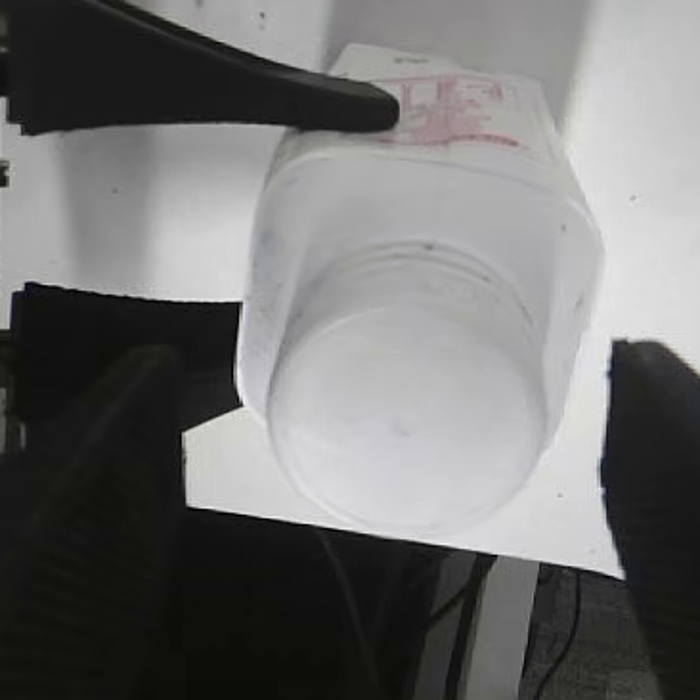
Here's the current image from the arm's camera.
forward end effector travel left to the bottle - 27mm
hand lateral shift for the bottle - right by 5mm
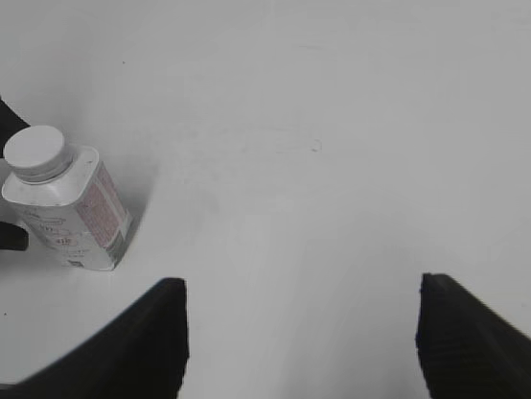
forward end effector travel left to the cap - 203mm
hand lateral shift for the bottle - left by 165mm
